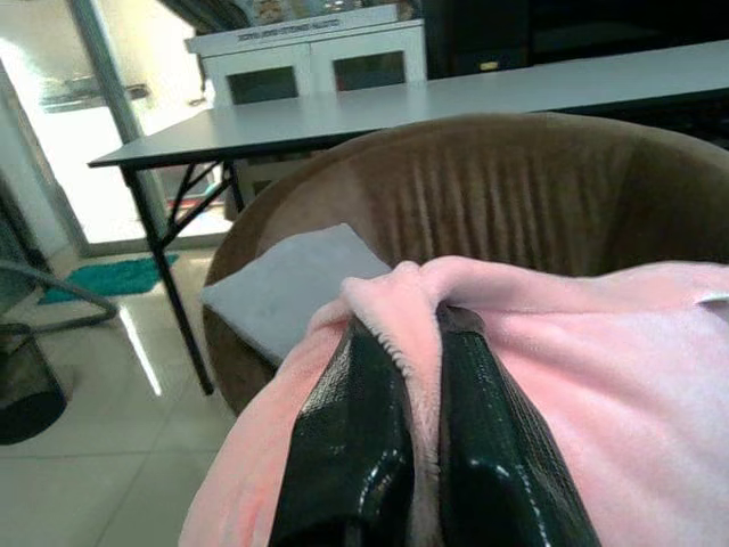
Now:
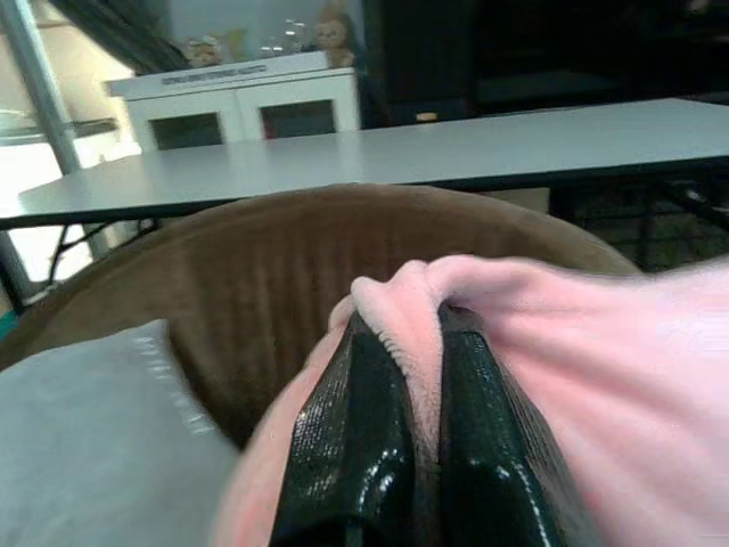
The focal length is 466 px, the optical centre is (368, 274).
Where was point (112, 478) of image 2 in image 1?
hidden
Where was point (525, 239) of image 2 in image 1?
[653, 146]
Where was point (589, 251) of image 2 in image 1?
[713, 151]
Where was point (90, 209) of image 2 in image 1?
[231, 146]
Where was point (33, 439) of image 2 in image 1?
[319, 293]
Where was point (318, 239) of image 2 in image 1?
[465, 157]
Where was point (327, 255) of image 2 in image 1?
[475, 170]
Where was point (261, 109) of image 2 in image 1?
[334, 62]
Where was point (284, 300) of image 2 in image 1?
[440, 208]
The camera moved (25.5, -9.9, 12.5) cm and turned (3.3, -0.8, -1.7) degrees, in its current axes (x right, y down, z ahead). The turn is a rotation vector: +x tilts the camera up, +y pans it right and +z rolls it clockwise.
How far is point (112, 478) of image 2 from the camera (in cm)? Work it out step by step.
Same point in image 1: hidden, so can't triangulate
Depth by eye: about 40.9 cm
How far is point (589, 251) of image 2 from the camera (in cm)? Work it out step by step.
Same point in image 1: (713, 151)
Lens distortion: small
With the camera's turn undone = (713, 151) rotated by (-3.3, 0.8, 1.7) degrees = (722, 188)
Shift in x = 722 - 589 = 133 px
Pixels from centre = 722 - 368 = 354 px
Depth = (focal length * move right - pixels from centre * move ahead) / shift = (466 * 25.5 - 354 * 12.5) / 133 = (11883 - 4425) / 133 = 7458 / 133 = 56.1 cm
